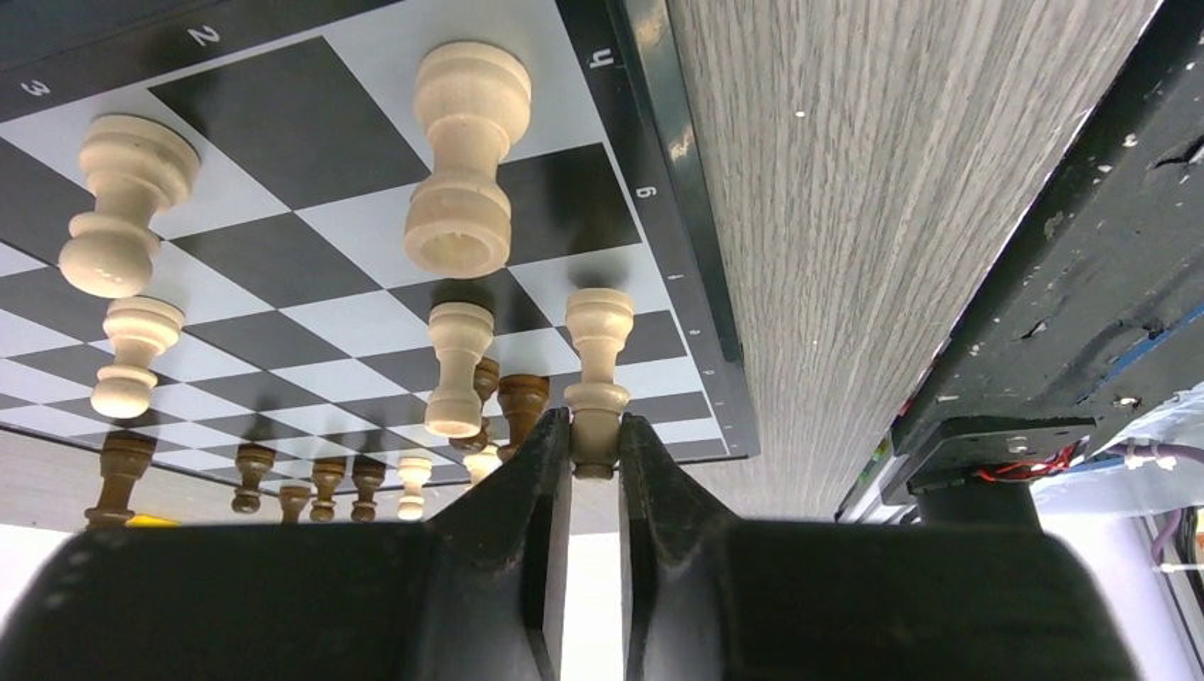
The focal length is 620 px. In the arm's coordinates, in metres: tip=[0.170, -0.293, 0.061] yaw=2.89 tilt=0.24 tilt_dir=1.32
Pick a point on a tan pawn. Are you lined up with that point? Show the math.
Tan pawn: at (597, 342)
Spot straight below the gripper: (589, 311)
Error right in the picture ≈ 0.002 m
Error up in the picture ≈ 0.016 m (measured parallel to the ground, though from here the point appears below the landing spot)
Picture right, in the arm's axes = (cos(yaw), sin(yaw)) = (cos(2.89), sin(2.89)) = (-0.969, 0.249)
Picture up, in the arm's axes = (-sin(yaw), cos(yaw)) = (-0.249, -0.969)
Move = error right × picture right + error up × picture up = 0.002 × (-0.969, 0.249) + 0.016 × (-0.249, -0.969) = (-0.006, -0.015) m
Target = tip + move = (0.170, -0.293) + (-0.006, -0.015) = (0.164, -0.308) m
Distance to move = √((-0.006)² + (-0.015)²) = 0.016 m
Lined up (within 0.02 m)? 0.016 < 0.02, so yes
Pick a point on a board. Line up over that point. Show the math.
Board: at (284, 142)
Spot straight below the gripper: (589, 311)
Error right in the picture ≈ -0.051 m
Error up in the picture ≈ 0.064 m
Picture right, in the arm's axes = (cos(yaw), sin(yaw)) = (cos(2.89), sin(2.89)) = (-0.969, 0.249)
Picture up, in the arm's axes = (-sin(yaw), cos(yaw)) = (-0.249, -0.969)
Move = error right × picture right + error up × picture up = -0.051 × (-0.969, 0.249) + 0.064 × (-0.249, -0.969) = (0.033, -0.075) m
Target = tip + move = (0.170, -0.293) + (0.033, -0.075) = (0.203, -0.368) m
Distance to move = √(0.033² + (-0.075)²) = 0.082 m
Lined up already (within 0.02 m)? 0.082 ≥ 0.02, so no
